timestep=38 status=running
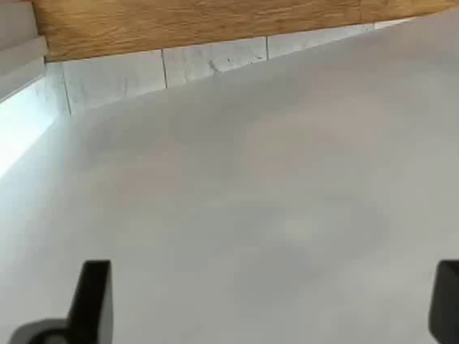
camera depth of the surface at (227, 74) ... 116 cm.
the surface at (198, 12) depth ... 113 cm.
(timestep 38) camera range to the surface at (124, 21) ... 113 cm.
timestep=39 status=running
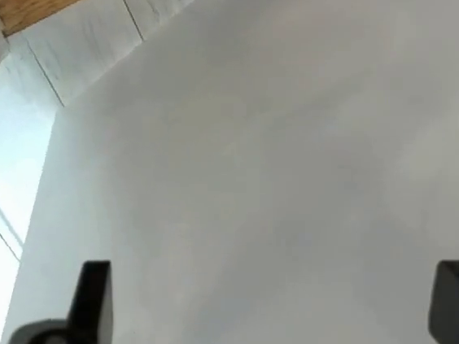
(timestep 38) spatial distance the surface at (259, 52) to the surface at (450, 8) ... 35 cm.
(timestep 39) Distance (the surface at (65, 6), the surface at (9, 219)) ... 45 cm.
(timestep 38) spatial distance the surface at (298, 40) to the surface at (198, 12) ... 20 cm.
